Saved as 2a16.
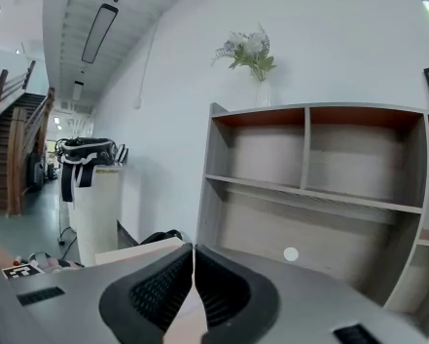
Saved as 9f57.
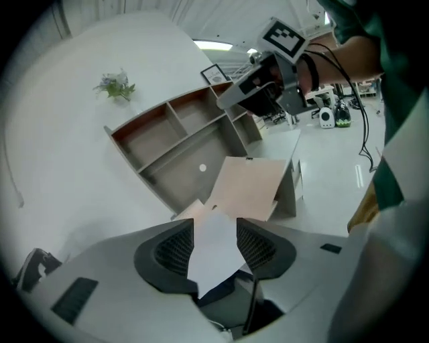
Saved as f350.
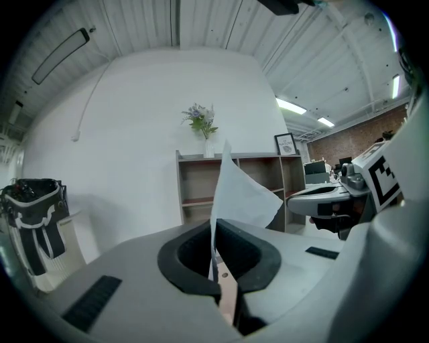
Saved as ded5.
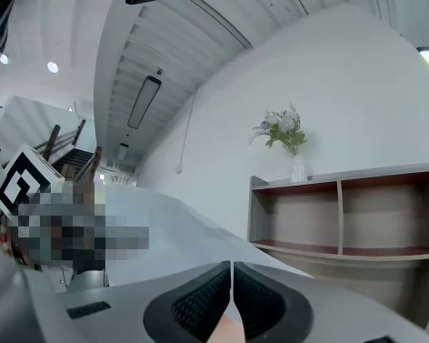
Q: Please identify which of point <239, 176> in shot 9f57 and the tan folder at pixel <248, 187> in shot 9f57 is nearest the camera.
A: the tan folder at pixel <248, 187> in shot 9f57
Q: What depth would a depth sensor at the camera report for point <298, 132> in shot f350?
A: 370 cm
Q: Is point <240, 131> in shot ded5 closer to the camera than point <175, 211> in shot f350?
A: no
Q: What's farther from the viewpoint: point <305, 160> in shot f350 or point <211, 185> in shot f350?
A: point <305, 160> in shot f350
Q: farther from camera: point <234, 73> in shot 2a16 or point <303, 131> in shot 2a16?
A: point <234, 73> in shot 2a16
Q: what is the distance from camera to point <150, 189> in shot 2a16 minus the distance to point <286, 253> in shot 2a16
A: 56 cm
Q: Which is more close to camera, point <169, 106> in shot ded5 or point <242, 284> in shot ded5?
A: point <242, 284> in shot ded5
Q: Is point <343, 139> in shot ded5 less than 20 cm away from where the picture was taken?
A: no
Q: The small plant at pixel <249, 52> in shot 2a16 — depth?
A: 41 cm
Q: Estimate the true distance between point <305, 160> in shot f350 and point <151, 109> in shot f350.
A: 643 cm
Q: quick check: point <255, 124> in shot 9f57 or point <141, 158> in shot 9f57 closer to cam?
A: point <141, 158> in shot 9f57
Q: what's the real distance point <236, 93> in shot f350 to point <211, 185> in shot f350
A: 83 cm
